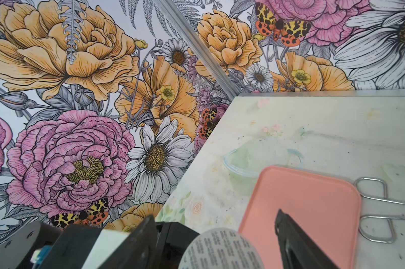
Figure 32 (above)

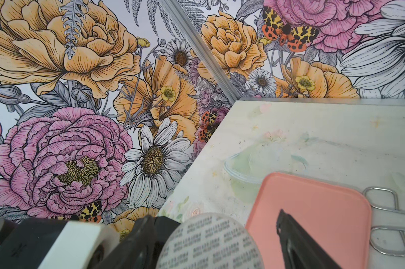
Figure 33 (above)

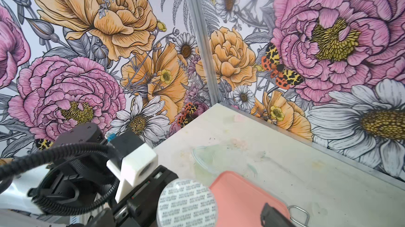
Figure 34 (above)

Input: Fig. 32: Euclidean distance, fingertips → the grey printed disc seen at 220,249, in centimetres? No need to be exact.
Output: 2 cm
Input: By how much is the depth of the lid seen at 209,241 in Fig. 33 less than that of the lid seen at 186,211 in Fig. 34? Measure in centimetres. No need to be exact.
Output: 4 cm
